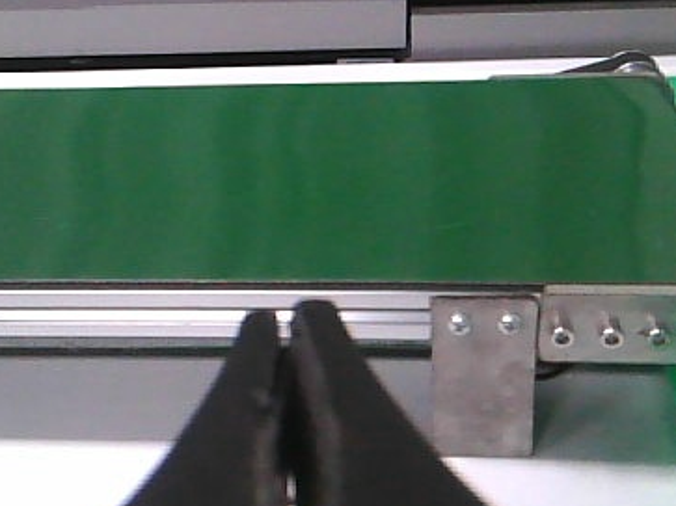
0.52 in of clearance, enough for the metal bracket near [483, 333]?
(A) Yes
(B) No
(B)

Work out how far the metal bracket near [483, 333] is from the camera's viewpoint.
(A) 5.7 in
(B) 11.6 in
(B)

